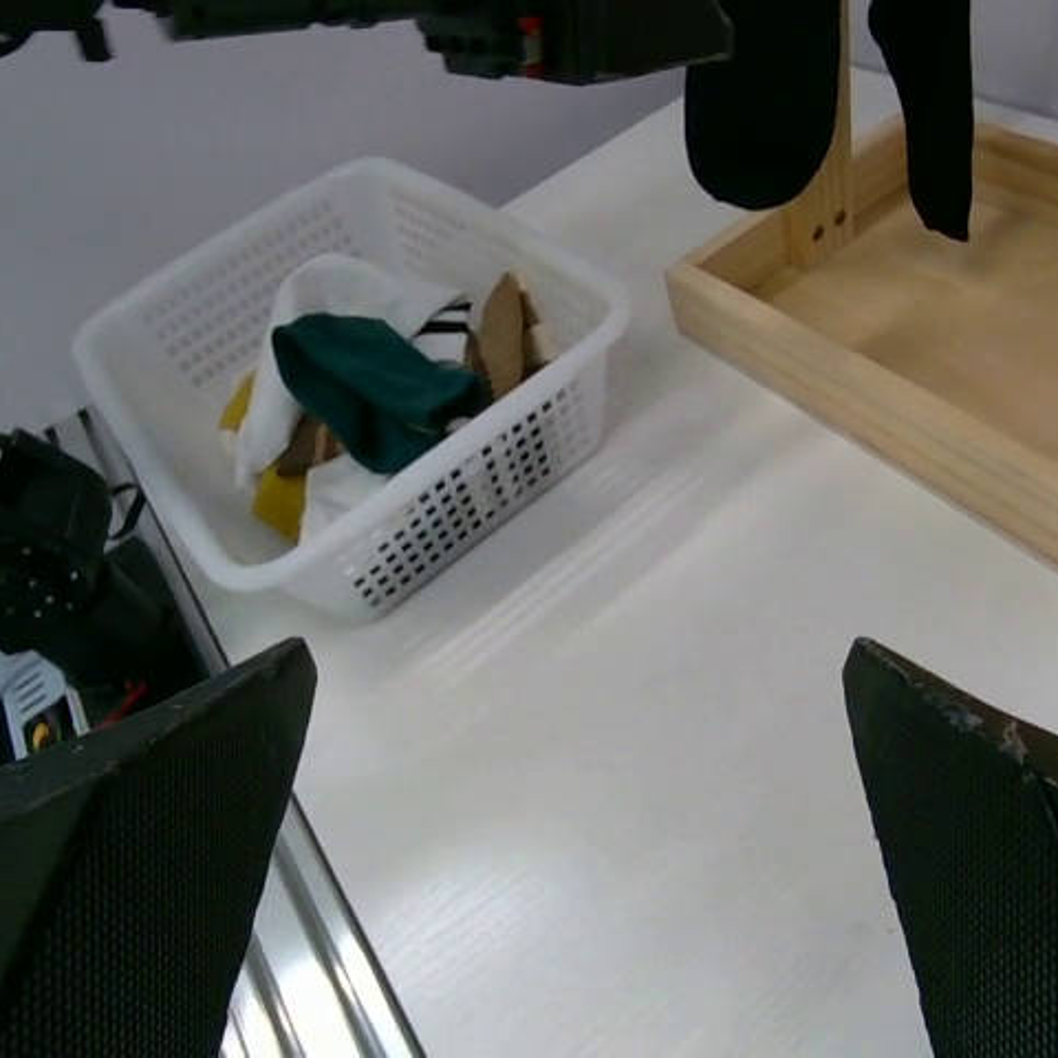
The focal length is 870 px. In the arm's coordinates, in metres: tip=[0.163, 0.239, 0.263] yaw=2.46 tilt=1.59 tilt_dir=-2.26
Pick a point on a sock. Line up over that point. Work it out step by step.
Sock: at (761, 109)
Going straight down, the gripper lands at: (734, 1000)
Error right in the image ≈ 0.073 m
Error up in the image ≈ 0.367 m
Image right, in the arm's axes = (cos(yaw), sin(yaw)) = (cos(2.46), sin(2.46)) = (-0.777, 0.630)
Image up, in the arm's axes = (-sin(yaw), cos(yaw)) = (-0.630, -0.777)
Move = error right × image right + error up × image up = 0.073 × (-0.777, 0.630) + 0.367 × (-0.630, -0.777) = (-0.288, -0.239) m
Target = tip + move = (0.163, 0.239) + (-0.288, -0.239) = (-0.125, 0.000) m
Length of the move = √((-0.288)² + (-0.239)²) = 0.374 m
Lined up to begin with (within 0.02 m)? 0.374 ≥ 0.02, so no
